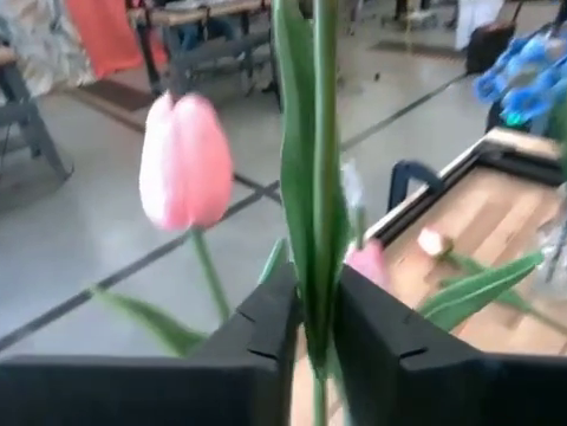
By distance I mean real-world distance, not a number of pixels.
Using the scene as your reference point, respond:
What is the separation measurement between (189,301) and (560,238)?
1564mm

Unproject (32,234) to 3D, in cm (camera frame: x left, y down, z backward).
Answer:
(153.2, 13.4, -231.3)

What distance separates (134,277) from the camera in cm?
191.7

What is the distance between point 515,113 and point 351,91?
375.1 centimetres

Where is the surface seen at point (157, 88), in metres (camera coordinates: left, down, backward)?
(1.362, -1.349, -4.145)

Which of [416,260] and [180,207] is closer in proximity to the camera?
[180,207]

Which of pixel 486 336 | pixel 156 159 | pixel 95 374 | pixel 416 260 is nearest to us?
pixel 95 374

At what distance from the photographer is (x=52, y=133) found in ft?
12.106

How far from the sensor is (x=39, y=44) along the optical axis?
417.8 centimetres

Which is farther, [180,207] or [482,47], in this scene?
[482,47]

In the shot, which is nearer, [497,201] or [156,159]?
[156,159]

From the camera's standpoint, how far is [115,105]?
4.209 metres

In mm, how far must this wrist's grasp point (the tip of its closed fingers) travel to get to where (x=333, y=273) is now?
17

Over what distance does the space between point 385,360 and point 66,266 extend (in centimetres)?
231.5

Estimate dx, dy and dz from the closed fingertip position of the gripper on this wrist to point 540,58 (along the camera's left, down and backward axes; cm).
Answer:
(-21.9, -15.7, -22.9)

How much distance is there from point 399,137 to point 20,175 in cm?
298.0

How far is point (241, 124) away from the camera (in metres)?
3.423

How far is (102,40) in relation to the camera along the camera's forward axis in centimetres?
432.6

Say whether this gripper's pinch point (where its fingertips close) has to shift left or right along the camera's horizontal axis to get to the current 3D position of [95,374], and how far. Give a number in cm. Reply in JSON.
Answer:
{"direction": "left", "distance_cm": 2.7}

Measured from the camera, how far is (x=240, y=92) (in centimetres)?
414.8

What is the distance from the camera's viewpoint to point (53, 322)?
172.1 cm

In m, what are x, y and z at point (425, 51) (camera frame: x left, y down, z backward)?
(-1.790, -2.027, -4.810)

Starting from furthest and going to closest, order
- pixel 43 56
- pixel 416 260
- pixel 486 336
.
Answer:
pixel 43 56 > pixel 416 260 > pixel 486 336

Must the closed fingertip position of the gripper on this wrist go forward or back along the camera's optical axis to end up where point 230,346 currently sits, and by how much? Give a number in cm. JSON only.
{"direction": "back", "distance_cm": 4.8}

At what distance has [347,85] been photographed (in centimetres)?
403.5

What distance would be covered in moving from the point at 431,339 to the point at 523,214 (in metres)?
0.625

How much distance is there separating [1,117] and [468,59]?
4.123 m
